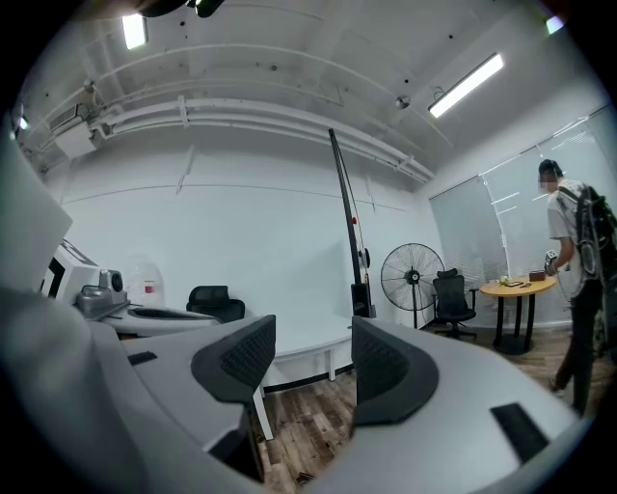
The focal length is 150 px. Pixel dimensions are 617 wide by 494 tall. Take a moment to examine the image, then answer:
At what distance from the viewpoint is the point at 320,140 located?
5.182 feet

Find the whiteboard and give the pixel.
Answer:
(467, 225)

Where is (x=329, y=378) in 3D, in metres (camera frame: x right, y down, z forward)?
(0.212, 1.469, 1.253)

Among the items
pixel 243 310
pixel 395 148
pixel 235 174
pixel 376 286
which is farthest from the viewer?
pixel 395 148

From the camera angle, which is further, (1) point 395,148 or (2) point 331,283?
(1) point 395,148

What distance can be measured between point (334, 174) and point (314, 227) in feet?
3.06

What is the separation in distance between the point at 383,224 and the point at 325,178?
1094 millimetres

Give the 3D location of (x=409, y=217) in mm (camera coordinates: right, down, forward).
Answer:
(1847, -507, 2374)

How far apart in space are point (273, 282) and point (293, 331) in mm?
525

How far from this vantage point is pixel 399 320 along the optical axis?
1785 millimetres

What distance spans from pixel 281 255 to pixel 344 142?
1610 millimetres

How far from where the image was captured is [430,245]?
235.3 cm

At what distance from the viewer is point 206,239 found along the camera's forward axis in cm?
121.7

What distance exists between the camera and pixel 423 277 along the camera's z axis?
155.2 centimetres

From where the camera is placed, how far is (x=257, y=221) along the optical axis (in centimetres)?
142.7

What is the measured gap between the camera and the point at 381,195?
222.9cm

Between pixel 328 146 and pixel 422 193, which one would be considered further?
pixel 422 193

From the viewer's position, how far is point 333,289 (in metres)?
1.54
